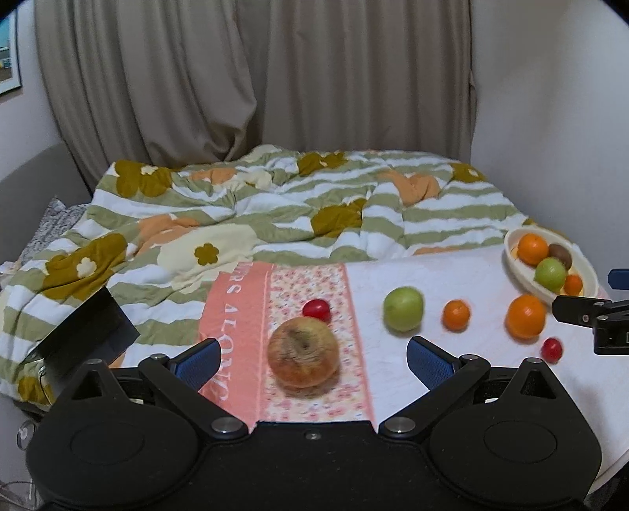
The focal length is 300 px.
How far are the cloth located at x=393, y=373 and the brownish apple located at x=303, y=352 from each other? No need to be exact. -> About 11 centimetres apart.
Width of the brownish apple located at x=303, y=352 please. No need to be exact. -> Approximately 7 centimetres.
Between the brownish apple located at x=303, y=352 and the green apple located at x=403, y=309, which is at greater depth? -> The green apple is further away.
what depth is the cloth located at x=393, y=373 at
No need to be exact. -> Maybe 30 centimetres.
